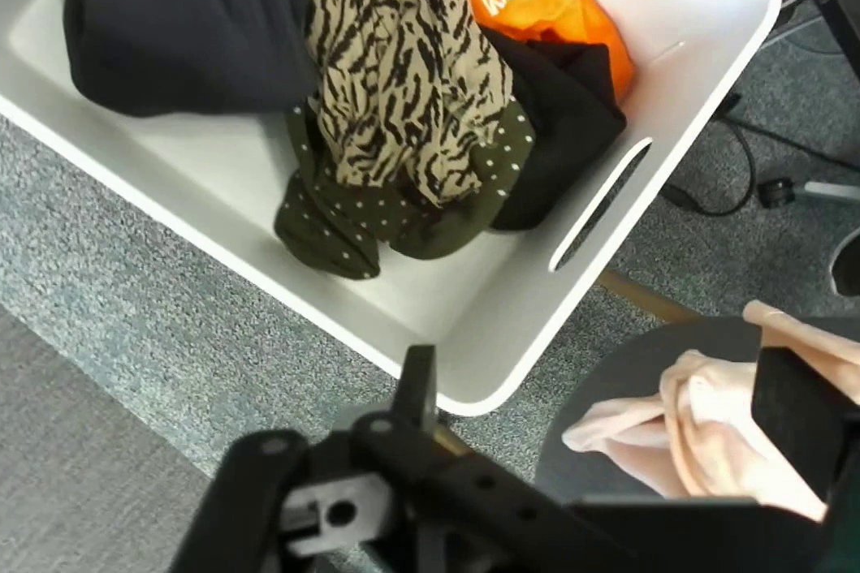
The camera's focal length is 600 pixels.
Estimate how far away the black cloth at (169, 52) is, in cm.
34.2
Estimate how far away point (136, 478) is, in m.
1.09
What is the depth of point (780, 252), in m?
1.32
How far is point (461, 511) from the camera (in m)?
0.09
